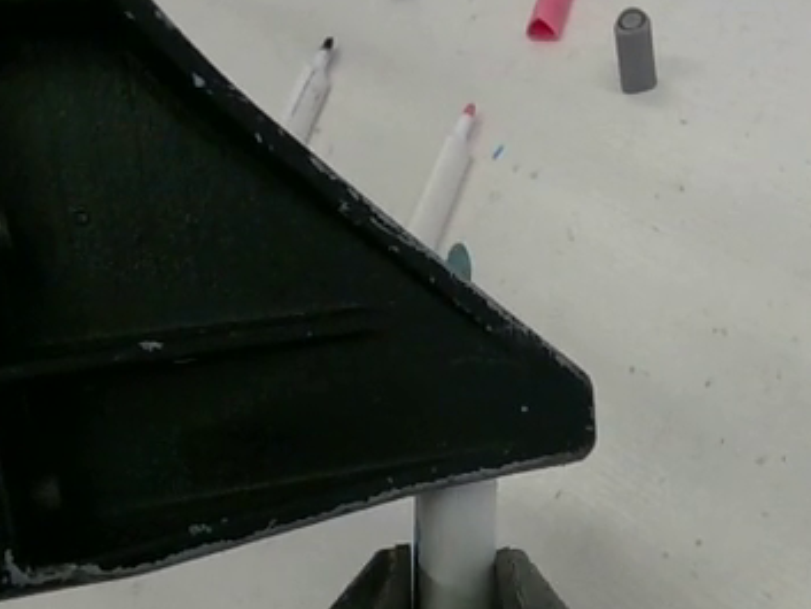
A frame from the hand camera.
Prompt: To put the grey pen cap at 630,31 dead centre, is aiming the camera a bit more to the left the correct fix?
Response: No.

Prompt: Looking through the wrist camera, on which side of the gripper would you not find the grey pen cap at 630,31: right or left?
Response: Left.

